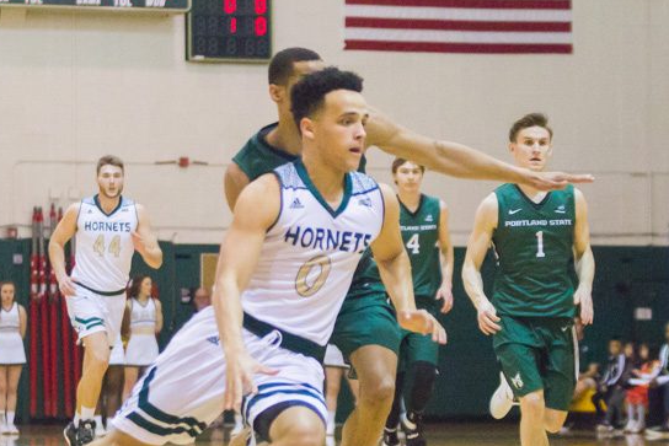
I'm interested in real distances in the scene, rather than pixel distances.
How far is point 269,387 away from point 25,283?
60.0ft

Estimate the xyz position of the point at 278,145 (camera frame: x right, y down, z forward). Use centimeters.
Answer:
(-24, -33, 709)

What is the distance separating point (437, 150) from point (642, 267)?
19700 millimetres

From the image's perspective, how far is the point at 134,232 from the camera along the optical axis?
512 inches

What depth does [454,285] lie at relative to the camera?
24947 mm

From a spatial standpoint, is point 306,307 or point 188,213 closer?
point 306,307

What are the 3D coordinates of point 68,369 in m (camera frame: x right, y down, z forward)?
(-3.70, 2.03, 23.17)

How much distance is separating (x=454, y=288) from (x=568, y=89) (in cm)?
353

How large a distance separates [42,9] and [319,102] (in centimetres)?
1825

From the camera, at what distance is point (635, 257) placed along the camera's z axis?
84.1 ft

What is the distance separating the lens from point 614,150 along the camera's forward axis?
84.0 ft

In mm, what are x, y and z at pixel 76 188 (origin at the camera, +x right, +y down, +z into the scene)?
(-3640, -487, 23630)

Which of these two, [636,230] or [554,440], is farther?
[636,230]

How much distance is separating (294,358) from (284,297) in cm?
22

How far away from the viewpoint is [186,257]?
2391cm

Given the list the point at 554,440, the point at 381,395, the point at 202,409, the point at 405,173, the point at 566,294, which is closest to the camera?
the point at 202,409

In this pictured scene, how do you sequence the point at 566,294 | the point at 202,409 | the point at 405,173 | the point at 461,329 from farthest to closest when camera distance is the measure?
1. the point at 461,329
2. the point at 405,173
3. the point at 566,294
4. the point at 202,409

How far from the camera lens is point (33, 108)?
23575mm

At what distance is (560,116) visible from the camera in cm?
2545

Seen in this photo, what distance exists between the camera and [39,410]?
23.3 metres

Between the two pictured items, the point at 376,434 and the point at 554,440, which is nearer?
the point at 376,434

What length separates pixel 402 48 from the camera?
24.7m

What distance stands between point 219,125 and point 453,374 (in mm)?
5051
